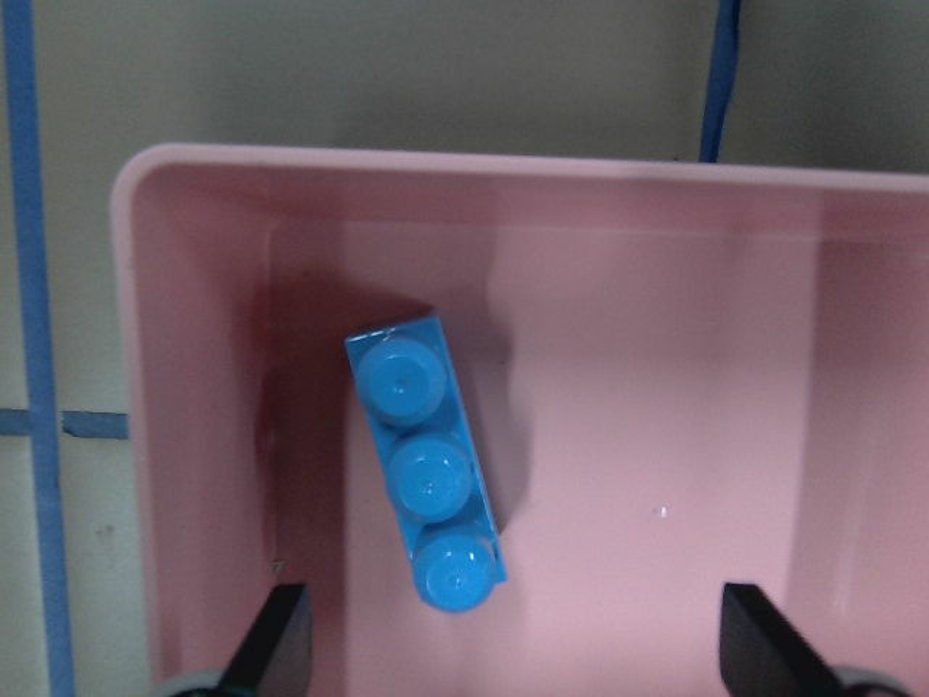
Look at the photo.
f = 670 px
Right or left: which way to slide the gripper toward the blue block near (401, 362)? Left, judging by the image.
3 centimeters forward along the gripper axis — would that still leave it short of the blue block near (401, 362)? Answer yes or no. yes
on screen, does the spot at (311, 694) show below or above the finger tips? In the image, the spot at (311, 694) is below the finger tips.
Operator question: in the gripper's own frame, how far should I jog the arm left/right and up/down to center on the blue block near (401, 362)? Move the gripper 3.2 centimeters left and 5.0 centimeters up.
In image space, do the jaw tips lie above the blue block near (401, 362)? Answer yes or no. No.
